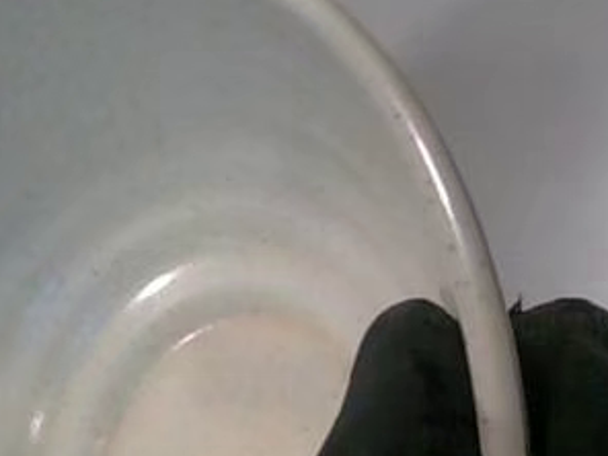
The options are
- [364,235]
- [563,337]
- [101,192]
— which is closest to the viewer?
[563,337]

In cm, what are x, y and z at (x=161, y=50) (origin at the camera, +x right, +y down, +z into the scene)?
(-2.1, -2.7, 13.2)

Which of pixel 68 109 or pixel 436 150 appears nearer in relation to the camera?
pixel 436 150

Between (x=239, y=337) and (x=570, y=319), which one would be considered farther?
(x=239, y=337)

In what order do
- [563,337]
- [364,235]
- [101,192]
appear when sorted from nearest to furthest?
[563,337] < [364,235] < [101,192]

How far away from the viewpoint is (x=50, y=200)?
0.16 m

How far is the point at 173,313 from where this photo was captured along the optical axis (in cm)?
15.6

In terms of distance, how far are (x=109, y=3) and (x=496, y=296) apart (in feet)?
0.27

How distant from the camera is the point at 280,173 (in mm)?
134

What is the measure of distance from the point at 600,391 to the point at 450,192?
2.3 centimetres

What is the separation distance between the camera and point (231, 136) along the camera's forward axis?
13.6cm

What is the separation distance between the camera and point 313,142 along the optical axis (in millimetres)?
123

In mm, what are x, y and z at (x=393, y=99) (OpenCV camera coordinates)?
(9, -12, 81)

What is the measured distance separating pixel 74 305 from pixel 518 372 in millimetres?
112

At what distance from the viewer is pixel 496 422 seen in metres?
0.07

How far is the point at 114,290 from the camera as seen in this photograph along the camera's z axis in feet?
0.53

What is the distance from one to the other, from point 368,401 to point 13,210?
4.35 inches

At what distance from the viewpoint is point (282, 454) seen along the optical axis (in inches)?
5.39

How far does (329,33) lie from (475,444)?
0.04 meters

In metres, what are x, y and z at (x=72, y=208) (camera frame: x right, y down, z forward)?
(-0.042, -0.003, 0.161)

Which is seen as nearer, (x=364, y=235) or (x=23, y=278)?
(x=364, y=235)

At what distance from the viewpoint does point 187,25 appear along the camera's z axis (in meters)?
0.12
